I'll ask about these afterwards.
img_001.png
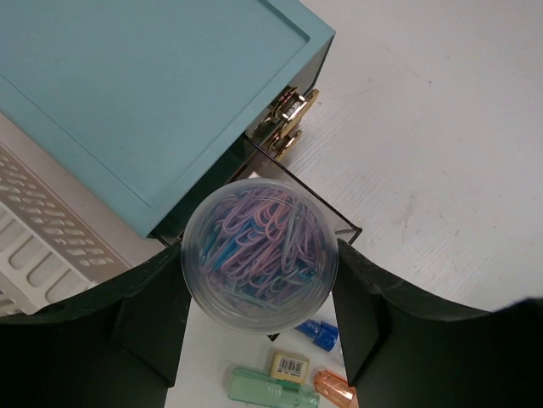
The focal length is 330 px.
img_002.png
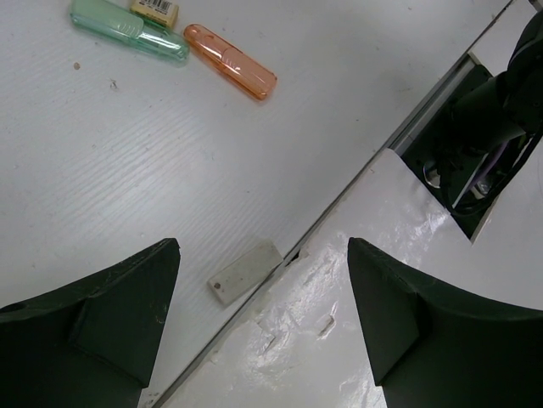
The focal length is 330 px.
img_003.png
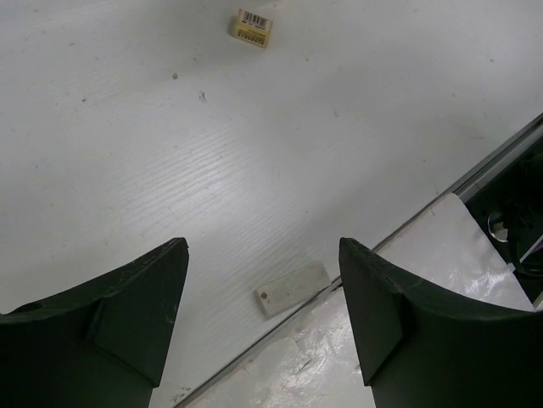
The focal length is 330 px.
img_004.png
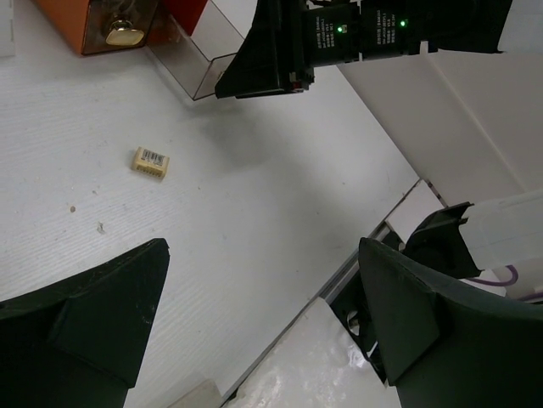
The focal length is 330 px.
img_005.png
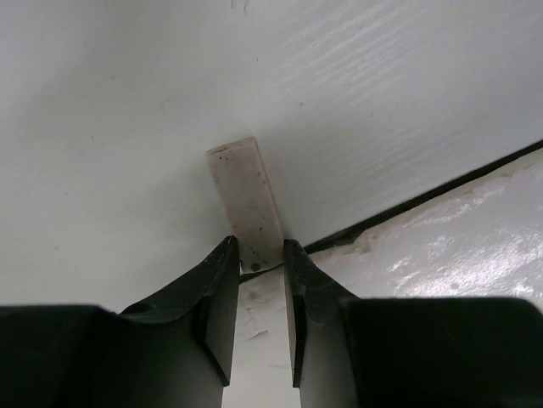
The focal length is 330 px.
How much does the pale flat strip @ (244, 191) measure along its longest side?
approx. 55 mm
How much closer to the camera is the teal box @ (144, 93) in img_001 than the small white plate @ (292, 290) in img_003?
55 mm
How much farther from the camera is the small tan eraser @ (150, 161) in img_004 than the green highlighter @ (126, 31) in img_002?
85 mm
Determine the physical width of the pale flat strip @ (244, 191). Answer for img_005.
approx. 21 mm
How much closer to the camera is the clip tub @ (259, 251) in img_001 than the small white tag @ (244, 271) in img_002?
109 mm
